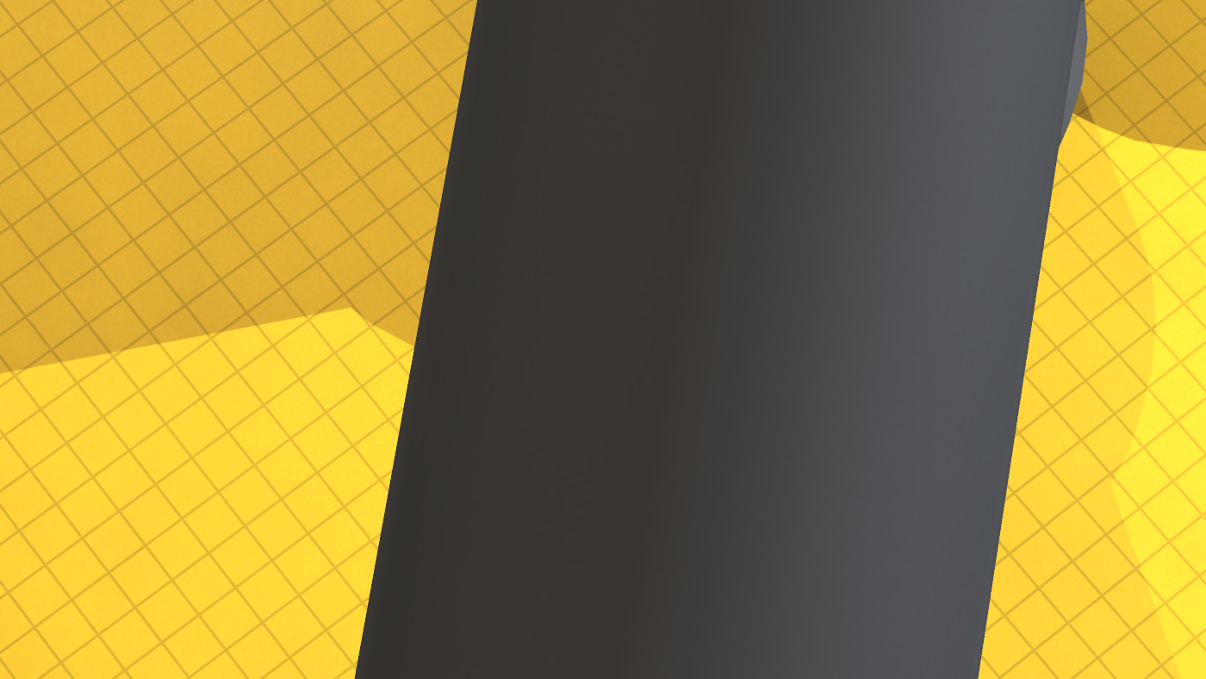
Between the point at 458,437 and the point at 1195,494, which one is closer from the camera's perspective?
the point at 458,437

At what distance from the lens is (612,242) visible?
12.37 inches

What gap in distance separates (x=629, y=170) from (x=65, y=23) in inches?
15.26

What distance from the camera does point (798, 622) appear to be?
308 millimetres

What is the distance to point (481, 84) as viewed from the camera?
1.092ft

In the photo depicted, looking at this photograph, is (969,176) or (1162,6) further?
(1162,6)

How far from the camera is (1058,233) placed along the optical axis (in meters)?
0.671

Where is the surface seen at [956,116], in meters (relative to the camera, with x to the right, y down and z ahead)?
(0.036, -0.022, 0.319)

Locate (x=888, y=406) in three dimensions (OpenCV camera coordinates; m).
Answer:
(0.028, 0.007, 0.314)

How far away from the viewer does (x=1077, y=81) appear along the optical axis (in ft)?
2.122

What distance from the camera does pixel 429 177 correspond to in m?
0.672

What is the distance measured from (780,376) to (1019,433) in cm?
35.5

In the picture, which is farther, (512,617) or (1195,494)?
(1195,494)

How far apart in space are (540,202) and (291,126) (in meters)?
0.362

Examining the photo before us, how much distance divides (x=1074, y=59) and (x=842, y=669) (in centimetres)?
35.6

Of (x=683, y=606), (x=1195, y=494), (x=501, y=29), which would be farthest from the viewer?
(x=1195, y=494)

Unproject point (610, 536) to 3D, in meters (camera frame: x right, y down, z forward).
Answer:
(0.001, 0.019, 0.308)

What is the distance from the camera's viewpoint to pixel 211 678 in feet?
2.092

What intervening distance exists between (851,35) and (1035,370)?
0.355m

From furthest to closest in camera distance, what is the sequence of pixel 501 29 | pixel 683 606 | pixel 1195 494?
pixel 1195 494 → pixel 501 29 → pixel 683 606

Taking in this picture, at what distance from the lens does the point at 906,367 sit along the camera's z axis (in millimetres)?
315

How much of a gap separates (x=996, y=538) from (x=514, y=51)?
0.073 meters

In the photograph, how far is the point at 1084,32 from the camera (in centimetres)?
65.1
